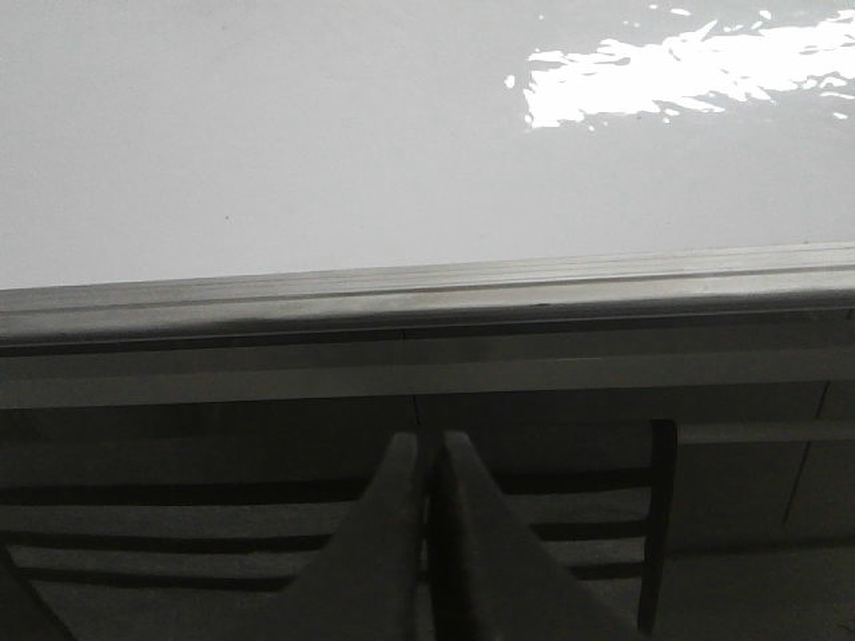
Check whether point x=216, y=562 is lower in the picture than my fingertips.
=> yes
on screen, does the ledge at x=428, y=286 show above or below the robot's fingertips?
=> above
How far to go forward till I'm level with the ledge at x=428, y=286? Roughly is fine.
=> ~13 cm
